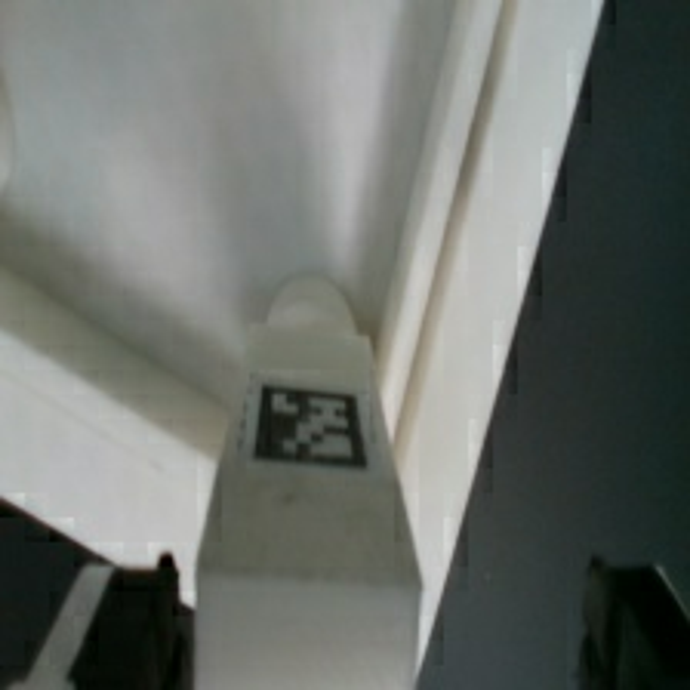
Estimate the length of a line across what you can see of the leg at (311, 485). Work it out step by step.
Real span ≈ 2.9 cm
Endpoints: (217, 485), (398, 485)
Span in the image = 398 − 217 = 181 px
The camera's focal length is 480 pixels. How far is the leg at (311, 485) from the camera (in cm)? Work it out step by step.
Distance = focal length × real span / span in the image = 480 × 2.9 / 181 = 7.7 cm
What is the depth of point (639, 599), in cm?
7.5
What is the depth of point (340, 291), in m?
0.157
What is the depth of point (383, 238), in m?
0.156
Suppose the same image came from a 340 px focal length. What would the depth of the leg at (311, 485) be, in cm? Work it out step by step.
Distance = focal length × real span / span in the image = 340 × 2.9 / 181 = 5.4 cm
